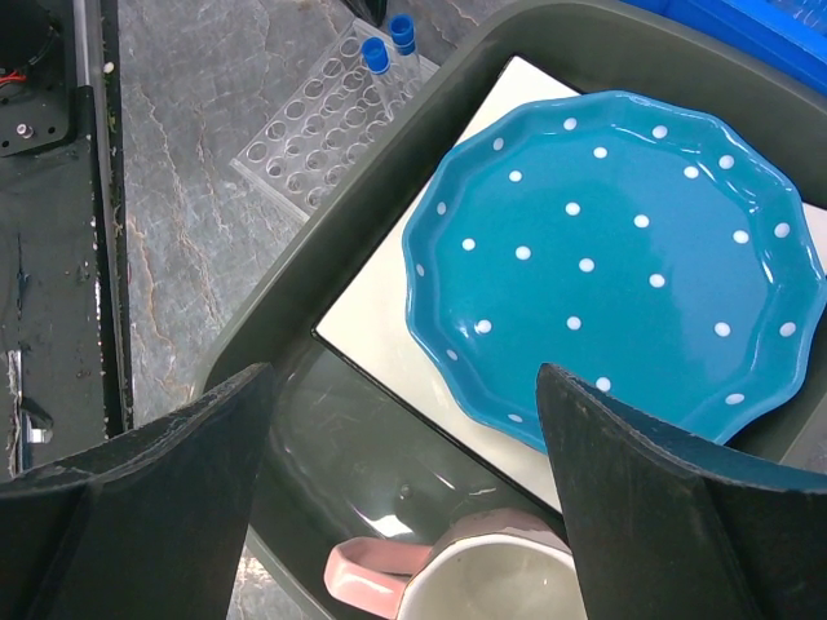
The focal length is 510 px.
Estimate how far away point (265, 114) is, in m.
0.375
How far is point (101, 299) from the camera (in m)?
0.361
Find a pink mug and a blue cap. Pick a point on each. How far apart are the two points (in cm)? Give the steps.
Pink mug: at (500, 567), depth ≈ 27.2 cm
Blue cap: at (375, 52), depth ≈ 26.8 cm
Offset across the image ≈ 28.5 cm
Depth offset = 27.2 - 26.8 = 0.4 cm
Straight-line distance = √(offset across the image² + depth offset²) = √(28.5² + 0.4²) = 28.5 cm
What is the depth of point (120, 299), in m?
0.360
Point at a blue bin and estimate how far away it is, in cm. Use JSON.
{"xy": [753, 26], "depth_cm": 24.7}
